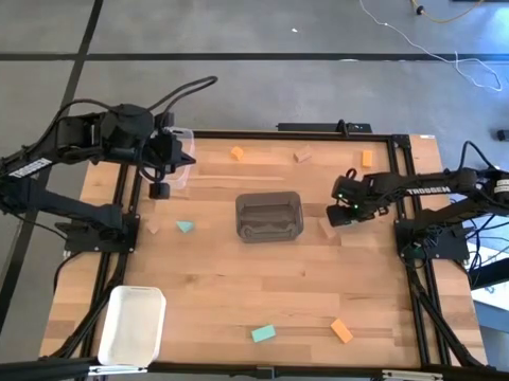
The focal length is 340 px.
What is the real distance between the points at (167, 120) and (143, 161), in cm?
10.1
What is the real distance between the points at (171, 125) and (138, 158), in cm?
9.9
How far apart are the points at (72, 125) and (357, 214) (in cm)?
73.3
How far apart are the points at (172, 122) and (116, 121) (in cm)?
14.8
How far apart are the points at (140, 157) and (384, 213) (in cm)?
70.3
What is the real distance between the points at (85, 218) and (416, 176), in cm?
81.5
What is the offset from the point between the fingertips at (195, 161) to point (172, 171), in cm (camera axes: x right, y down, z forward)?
-3.6, 2.8, -6.5
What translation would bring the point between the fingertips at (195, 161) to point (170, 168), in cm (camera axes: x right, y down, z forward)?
-3.9, 2.1, -6.8
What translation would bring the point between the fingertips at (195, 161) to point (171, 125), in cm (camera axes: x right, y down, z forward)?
-3.5, -6.7, -7.5
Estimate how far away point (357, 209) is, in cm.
94.3
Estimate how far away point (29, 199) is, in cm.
71.5
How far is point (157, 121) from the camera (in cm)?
70.0
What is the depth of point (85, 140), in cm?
57.7
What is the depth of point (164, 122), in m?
0.686
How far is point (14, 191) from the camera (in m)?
0.661
